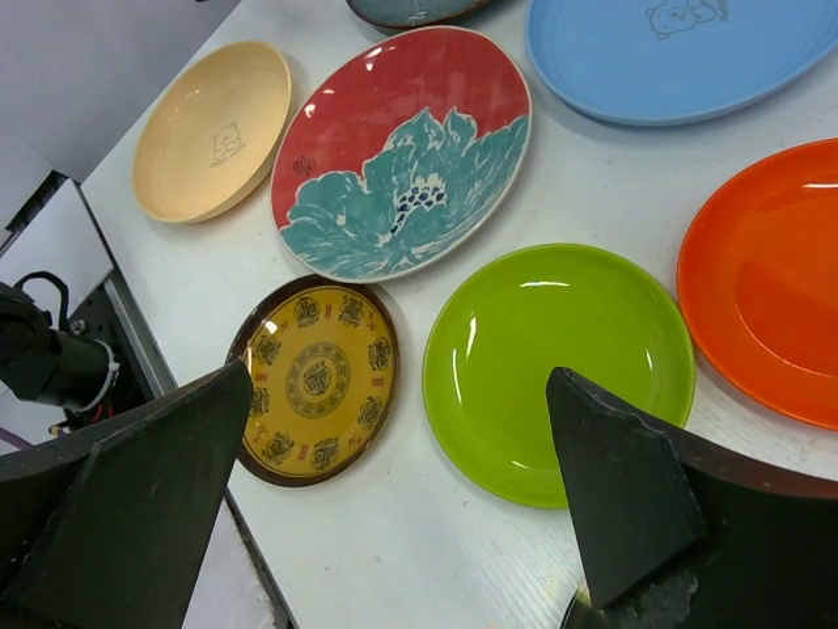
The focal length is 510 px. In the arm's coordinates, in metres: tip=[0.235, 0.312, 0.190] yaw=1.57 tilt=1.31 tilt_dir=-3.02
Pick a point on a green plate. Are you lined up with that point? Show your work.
Green plate: pixel (524, 354)
Spot straight below the gripper: (530, 455)
Error right in the image: about 0.001 m
Error up in the image: about 0.059 m
Image right, in the arm's axes = (cos(yaw), sin(yaw)) = (cos(1.57), sin(1.57)) = (0.001, 1.000)
Image up, in the arm's axes = (-sin(yaw), cos(yaw)) = (-1.000, 0.001)
Move = error right * image right + error up * image up = 0.001 * (0.001, 1.000) + 0.059 * (-1.000, 0.001) = (-0.059, 0.001) m
Goal = tip + move = (0.235, 0.312) + (-0.059, 0.001) = (0.176, 0.313) m
Length of the move = sqrt((-0.059)^2 + 0.001^2) = 0.059 m
Lined up (within 0.02 m)? 0.059 >= 0.02, so no
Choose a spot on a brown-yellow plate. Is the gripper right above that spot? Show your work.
Brown-yellow plate: pixel (314, 380)
Spot straight below the gripper: (530, 455)
Error right in the image: about -0.151 m
Error up in the image: about 0.060 m
Image right, in the arm's axes = (cos(yaw), sin(yaw)) = (cos(1.57), sin(1.57)) = (0.001, 1.000)
Image up, in the arm's axes = (-sin(yaw), cos(yaw)) = (-1.000, 0.001)
Move = error right * image right + error up * image up = -0.151 * (0.001, 1.000) + 0.060 * (-1.000, 0.001) = (-0.060, -0.151) m
Goal = tip + move = (0.235, 0.312) + (-0.060, -0.151) = (0.175, 0.161) m
Length of the move = sqrt((-0.060)^2 + (-0.151)^2) = 0.162 m
Lined up (within 0.02 m)? 0.162 >= 0.02, so no
